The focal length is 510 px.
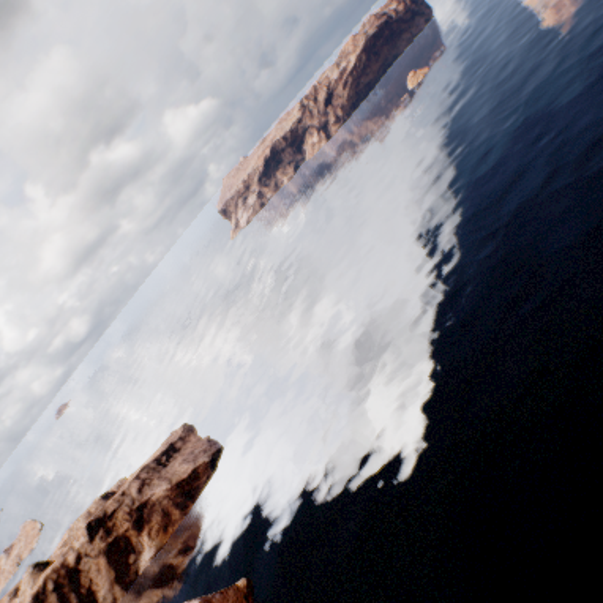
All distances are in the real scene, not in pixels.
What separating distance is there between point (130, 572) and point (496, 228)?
65.7m

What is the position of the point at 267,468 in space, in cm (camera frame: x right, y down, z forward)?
(-419, 2079, 6007)

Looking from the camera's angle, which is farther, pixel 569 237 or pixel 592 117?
pixel 592 117

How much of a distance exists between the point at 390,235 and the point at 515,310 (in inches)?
1438

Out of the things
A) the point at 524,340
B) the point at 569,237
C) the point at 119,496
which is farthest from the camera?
the point at 119,496

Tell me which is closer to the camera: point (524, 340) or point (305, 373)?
point (524, 340)

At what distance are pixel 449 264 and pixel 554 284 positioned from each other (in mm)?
17042

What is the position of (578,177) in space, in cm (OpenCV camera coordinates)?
(2730, -1171, 5393)

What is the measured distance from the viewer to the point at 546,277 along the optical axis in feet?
153

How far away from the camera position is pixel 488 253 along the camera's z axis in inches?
2225

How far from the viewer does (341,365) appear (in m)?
64.0

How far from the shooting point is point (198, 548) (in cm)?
5907

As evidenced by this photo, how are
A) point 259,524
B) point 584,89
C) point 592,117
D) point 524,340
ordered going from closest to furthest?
point 524,340, point 259,524, point 592,117, point 584,89

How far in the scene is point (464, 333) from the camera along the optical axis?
163ft

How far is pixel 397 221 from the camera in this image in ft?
273

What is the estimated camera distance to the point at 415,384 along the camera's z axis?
49708 millimetres

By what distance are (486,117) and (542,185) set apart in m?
30.2

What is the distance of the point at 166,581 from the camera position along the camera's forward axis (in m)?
59.2

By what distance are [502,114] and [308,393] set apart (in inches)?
1971

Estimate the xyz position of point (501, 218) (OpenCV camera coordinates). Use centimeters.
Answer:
(2218, -871, 5969)

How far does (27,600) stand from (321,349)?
55253mm

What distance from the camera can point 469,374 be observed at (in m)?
44.9
